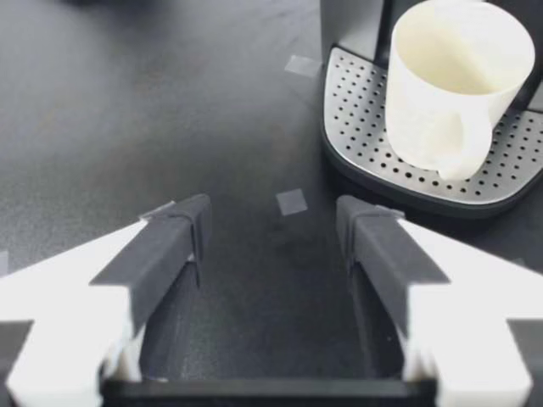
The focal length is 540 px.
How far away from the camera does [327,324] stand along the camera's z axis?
350 mm

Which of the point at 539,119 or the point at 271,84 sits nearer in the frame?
the point at 539,119

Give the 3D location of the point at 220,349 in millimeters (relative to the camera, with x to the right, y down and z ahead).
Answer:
(-31, 88, 344)

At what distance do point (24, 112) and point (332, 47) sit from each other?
0.261 m

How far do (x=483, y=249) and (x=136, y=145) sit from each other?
0.891ft

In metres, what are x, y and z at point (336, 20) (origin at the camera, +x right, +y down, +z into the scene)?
(0.051, -0.143, 0.405)

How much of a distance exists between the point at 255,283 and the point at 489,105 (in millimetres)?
182

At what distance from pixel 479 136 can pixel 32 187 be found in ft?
1.051

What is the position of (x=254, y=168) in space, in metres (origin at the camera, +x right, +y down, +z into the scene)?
(-0.011, -0.033, 0.414)

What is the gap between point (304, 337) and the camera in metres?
0.346

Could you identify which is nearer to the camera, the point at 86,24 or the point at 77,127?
the point at 77,127

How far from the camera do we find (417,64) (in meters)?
0.360

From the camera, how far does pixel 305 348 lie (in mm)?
343

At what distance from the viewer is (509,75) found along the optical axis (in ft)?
1.069

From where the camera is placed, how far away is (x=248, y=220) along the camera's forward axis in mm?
392

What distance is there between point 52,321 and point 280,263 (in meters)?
0.313

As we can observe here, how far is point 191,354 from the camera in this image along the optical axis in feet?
1.124

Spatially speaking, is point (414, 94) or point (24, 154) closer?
point (414, 94)

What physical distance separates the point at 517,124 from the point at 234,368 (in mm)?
260

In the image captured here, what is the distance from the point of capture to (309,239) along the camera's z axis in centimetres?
38.2

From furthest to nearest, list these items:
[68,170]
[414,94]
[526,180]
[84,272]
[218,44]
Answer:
[218,44]
[68,170]
[526,180]
[414,94]
[84,272]

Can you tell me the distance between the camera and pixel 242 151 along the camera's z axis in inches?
16.65

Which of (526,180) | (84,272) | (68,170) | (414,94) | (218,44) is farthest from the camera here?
(218,44)
